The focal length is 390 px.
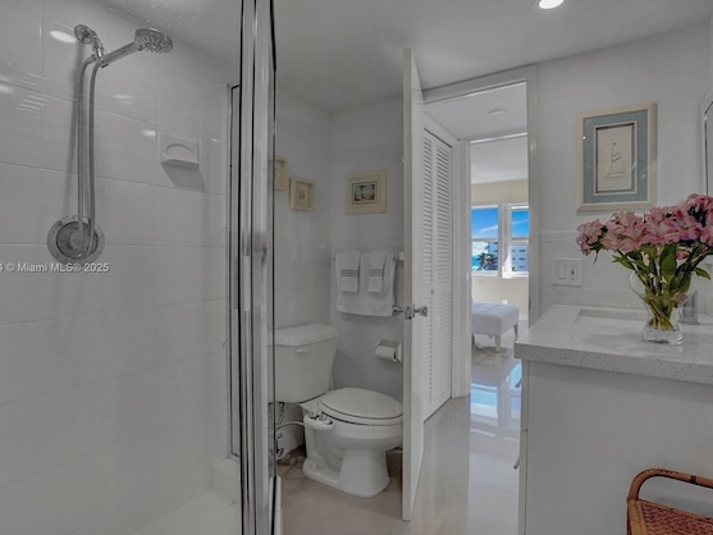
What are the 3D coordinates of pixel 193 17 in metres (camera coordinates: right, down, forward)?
(-0.54, -0.83, 1.28)

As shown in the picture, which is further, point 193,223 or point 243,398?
point 193,223

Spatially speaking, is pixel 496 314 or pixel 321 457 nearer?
pixel 321 457

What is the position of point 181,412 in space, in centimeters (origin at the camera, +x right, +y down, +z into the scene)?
(-64, 53, 140)

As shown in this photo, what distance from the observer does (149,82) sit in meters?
1.26

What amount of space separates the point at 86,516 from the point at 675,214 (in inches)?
74.6

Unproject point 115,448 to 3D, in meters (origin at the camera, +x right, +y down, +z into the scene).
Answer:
(-0.81, 0.61, 1.29)

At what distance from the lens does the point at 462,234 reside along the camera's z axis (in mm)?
3318

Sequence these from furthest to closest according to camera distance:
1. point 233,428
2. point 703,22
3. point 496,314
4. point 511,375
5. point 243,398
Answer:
point 496,314 > point 511,375 > point 703,22 > point 233,428 > point 243,398

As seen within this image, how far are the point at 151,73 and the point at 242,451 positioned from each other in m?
1.20

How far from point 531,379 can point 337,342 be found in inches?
57.7

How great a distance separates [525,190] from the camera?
6135mm

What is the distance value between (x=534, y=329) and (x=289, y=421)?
60.6 inches

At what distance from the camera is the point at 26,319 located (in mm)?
1117

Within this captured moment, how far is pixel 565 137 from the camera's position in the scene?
1.99m

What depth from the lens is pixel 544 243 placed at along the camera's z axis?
2041mm

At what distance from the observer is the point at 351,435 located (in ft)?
6.09

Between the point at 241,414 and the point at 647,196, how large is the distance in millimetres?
1998

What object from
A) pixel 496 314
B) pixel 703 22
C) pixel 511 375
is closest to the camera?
pixel 703 22

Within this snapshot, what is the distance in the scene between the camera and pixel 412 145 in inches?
69.6

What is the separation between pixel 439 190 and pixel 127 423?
2.50m

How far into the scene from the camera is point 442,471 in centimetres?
215

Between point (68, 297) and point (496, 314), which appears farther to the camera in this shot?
point (496, 314)
